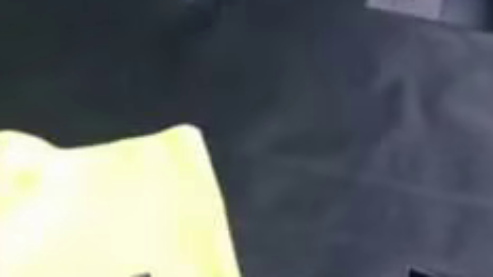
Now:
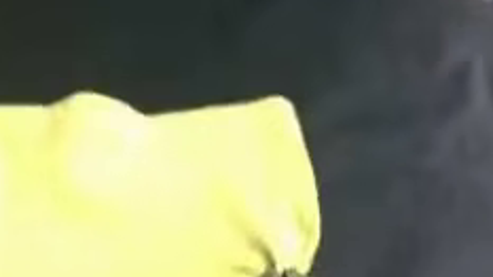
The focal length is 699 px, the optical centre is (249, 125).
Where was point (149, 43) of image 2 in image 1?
[91, 79]
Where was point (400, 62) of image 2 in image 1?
[335, 83]
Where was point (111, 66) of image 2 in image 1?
[54, 105]
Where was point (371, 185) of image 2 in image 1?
[308, 206]
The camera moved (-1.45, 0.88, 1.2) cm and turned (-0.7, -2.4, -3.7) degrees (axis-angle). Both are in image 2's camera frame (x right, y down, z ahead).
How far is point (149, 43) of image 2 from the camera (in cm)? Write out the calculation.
In image 1: (91, 79)
Lens distortion: small
Corrected for the turn = (91, 79) rotated by (0.7, 2.4, 3.7) degrees = (125, 62)
Shift in x = 125 - 149 = -24 px
Pixels from centre = 125 - 249 = -124 px
Depth = (focal length * move right - pixels from centre * move ahead) / shift = (699 * (-1.45) - (-124) * 1.2) / (-24) = (-1013.55 - (-148.8)) / (-24) = -864.75 / (-24) = 36.0 cm
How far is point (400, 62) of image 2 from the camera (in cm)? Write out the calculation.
In image 1: (335, 83)
Lens distortion: small
Corrected for the turn = (335, 83) rotated by (0.7, 2.4, 3.7) degrees = (368, 81)
Shift in x = 368 - 400 = -32 px
Pixels from centre = 368 - 249 = 119 px
Depth = (focal length * move right - pixels from centre * move ahead) / shift = (699 * (-1.45) - 119 * 1.2) / (-32) = (-1013.55 - 142.8) / (-32) = -1156.35 / (-32) = 36.1 cm
